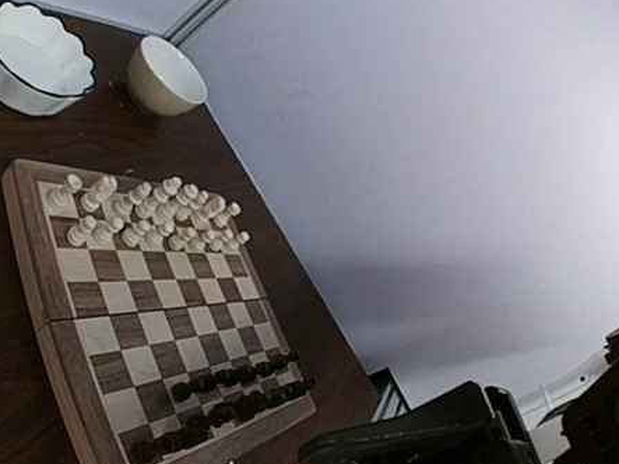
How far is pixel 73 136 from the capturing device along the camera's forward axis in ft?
1.44

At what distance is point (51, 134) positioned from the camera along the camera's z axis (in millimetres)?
411

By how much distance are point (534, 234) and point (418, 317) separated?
0.749ft

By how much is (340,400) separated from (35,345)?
0.42 meters

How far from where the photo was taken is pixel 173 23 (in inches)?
30.08

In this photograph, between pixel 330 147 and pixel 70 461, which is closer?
pixel 70 461

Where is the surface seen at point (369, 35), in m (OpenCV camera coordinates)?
(0.098, -0.312, 0.703)

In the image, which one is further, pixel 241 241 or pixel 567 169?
pixel 567 169

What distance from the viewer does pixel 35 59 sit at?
426 millimetres

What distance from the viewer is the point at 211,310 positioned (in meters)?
0.44

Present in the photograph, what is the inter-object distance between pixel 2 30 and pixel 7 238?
23.9 centimetres

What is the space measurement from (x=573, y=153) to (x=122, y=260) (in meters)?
0.62

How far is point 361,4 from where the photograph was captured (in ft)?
2.29

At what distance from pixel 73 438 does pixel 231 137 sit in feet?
2.04

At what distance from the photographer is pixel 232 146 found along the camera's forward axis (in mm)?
813

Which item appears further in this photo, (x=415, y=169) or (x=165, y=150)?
(x=415, y=169)

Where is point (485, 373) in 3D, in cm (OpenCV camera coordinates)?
(29.1, 22.8, 71.1)

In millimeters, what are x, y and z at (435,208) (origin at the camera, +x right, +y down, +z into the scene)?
(194, -36, 708)

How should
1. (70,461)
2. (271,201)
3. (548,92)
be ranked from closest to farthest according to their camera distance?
(70,461), (548,92), (271,201)

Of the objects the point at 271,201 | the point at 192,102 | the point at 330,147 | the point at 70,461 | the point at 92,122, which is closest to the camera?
the point at 70,461

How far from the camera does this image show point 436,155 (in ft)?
2.28

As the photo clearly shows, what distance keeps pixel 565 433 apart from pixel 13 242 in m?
0.37

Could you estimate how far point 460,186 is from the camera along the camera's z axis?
68.9 cm
